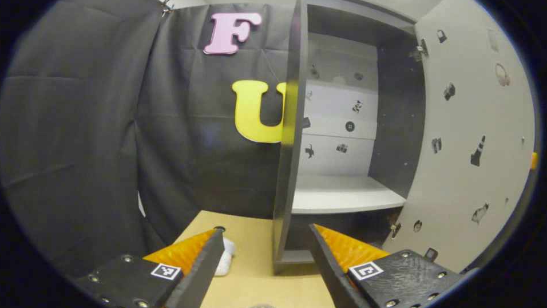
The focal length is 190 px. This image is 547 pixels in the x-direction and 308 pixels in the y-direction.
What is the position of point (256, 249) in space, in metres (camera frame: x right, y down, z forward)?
(-0.064, 0.451, 0.656)

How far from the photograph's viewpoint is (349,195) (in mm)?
497

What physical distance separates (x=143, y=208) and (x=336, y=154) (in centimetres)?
107.8

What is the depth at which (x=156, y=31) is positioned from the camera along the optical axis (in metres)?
0.658

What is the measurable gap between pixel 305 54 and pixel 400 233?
593 millimetres

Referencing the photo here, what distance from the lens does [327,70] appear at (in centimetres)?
60.2

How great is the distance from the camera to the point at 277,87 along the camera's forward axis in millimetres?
789

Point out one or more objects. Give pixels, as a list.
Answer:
- light wooden table (255, 279)
- tall dark grey cabinet (290, 130)

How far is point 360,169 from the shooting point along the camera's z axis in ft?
2.256

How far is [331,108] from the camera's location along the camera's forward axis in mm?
632

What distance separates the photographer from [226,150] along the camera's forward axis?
83.2 cm

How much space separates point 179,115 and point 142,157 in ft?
1.054

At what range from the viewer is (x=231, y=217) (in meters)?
0.885

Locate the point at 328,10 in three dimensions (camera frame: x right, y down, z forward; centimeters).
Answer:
(15.3, -41.9, 31.8)

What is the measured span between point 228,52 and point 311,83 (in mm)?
477

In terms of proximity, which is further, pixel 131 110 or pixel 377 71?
pixel 131 110

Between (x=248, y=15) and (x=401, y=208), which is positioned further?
(x=248, y=15)

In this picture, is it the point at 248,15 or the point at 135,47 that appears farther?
the point at 248,15
